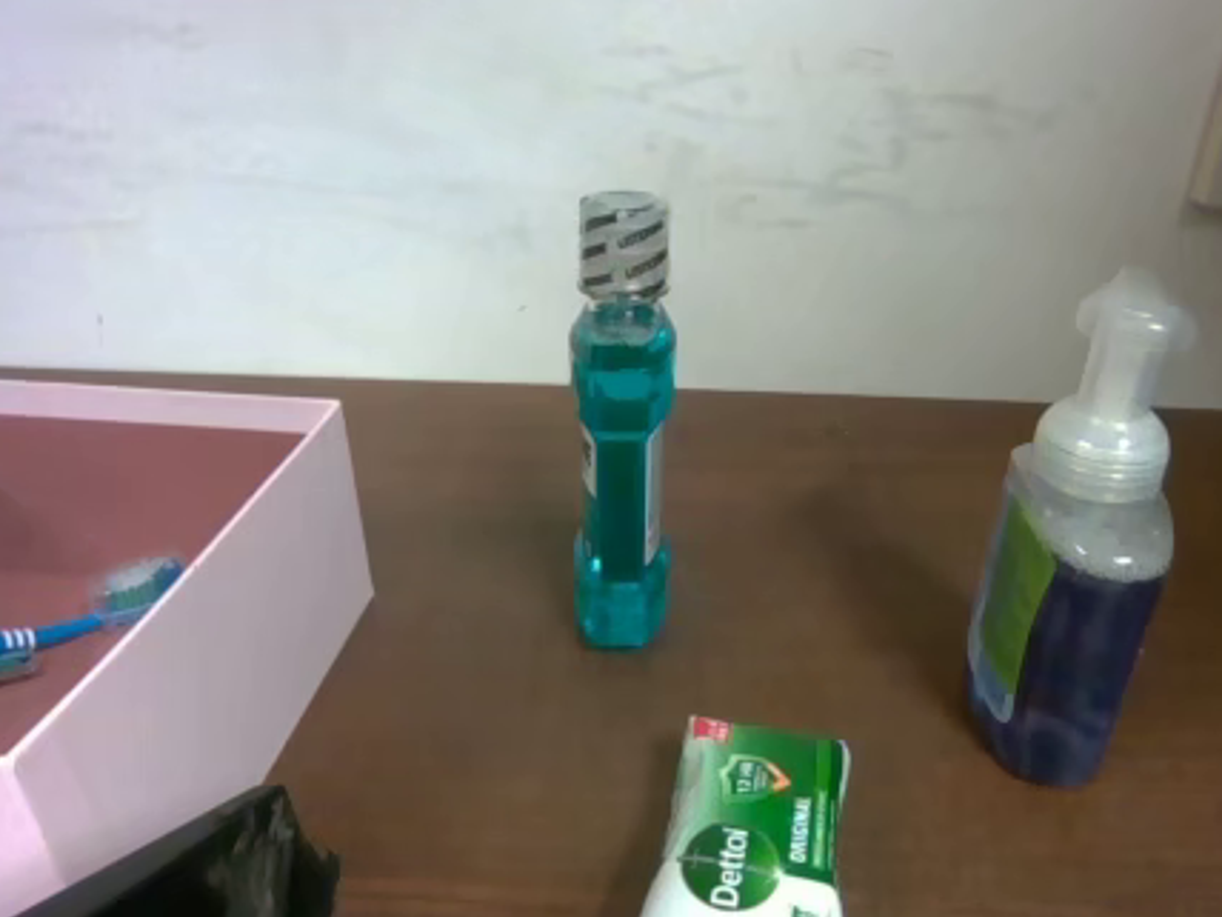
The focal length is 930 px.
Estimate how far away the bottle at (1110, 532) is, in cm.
29.9
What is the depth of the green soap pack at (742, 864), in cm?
26.2
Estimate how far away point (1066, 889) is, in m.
0.296
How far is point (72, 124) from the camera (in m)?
0.527
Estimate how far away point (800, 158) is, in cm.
55.9
